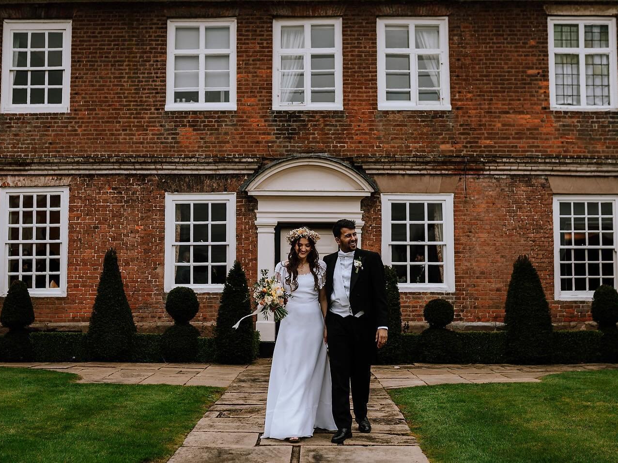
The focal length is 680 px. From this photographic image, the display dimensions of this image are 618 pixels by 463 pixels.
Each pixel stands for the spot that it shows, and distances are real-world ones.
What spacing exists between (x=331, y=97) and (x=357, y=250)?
7.40 meters

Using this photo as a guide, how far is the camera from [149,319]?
12.9m

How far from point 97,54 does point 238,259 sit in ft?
16.1

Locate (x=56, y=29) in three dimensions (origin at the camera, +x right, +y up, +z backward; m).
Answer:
(-4.98, 3.99, -13.47)

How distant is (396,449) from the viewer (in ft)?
18.9

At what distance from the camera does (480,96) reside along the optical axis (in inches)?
518

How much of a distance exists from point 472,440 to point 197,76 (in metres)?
9.52

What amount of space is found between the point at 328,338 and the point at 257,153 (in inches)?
288

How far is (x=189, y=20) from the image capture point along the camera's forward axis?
13.3 m

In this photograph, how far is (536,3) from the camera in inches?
522

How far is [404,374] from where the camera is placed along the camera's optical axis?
404 inches

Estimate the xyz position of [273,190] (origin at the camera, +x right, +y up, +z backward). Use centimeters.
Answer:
(-66, 76, -1276)

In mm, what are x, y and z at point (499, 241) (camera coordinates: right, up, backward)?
(3630, -185, -12920)

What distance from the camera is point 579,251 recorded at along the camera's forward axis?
43.3 feet

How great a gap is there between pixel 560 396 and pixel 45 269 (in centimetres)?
972

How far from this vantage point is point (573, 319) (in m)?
12.9

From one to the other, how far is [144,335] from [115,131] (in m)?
4.12

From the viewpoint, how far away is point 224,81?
13356 millimetres
